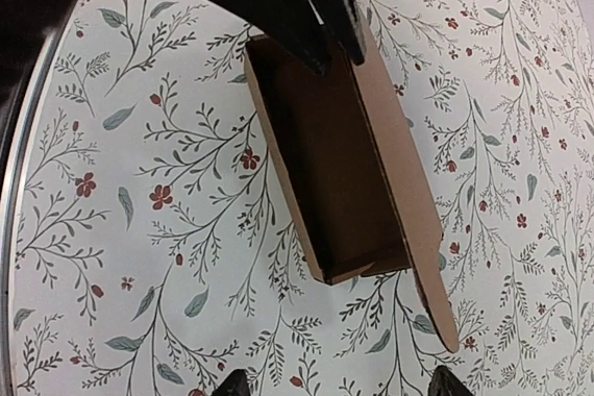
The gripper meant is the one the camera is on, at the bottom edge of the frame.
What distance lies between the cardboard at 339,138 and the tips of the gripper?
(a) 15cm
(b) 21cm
b

